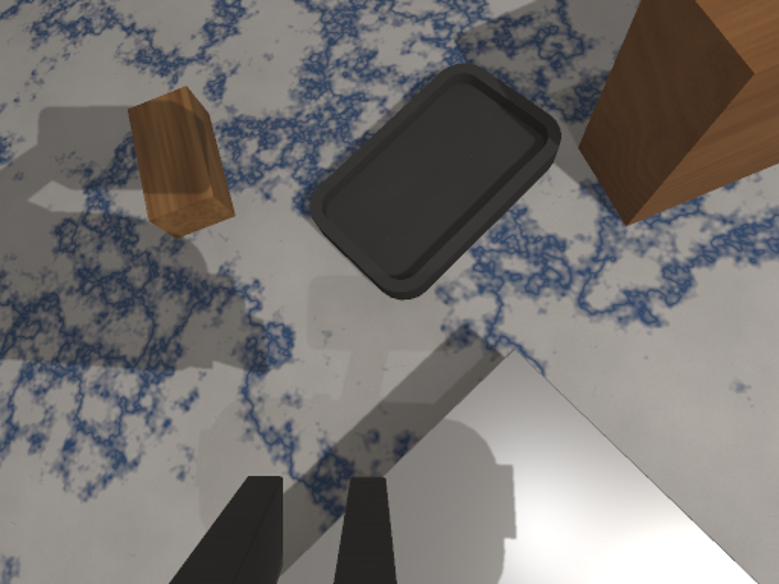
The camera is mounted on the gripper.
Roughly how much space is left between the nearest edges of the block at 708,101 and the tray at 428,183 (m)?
0.011 m.
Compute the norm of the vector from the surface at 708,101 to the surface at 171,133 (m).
0.233 m.
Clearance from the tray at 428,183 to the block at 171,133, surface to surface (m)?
0.046 m.
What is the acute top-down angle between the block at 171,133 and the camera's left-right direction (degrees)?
71°.
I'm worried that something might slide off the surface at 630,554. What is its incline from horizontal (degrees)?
0°.
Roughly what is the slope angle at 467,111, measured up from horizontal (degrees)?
0°.
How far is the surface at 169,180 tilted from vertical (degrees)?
90°.
